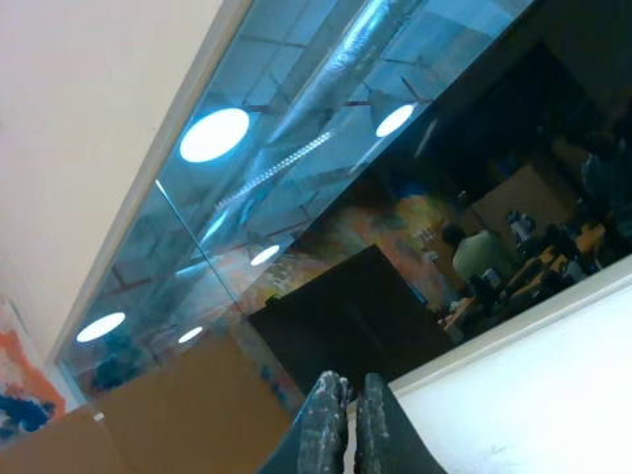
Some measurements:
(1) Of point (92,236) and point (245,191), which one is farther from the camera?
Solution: point (245,191)
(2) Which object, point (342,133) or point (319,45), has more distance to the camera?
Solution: point (342,133)
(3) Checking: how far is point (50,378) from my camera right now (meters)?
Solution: 2.28
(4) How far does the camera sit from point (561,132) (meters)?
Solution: 2.40
